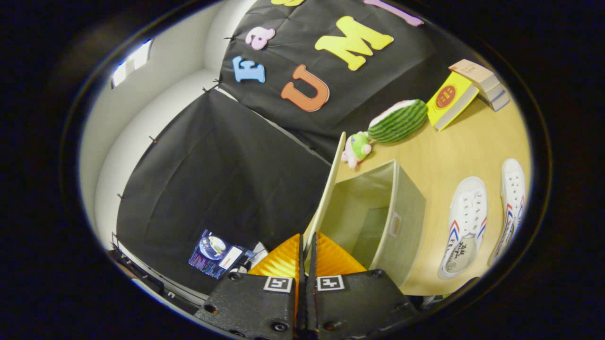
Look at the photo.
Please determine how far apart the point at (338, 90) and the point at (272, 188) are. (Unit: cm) roughly 86.8 cm
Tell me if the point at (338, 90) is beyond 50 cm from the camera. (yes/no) yes
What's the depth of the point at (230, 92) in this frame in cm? Depth: 96.5 cm.
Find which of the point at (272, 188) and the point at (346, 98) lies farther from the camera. It would be the point at (272, 188).
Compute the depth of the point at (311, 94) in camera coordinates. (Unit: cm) I'd say 77.6 cm.
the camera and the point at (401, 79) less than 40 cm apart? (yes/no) no
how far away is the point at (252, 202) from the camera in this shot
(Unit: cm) Estimated at 105.7 cm.
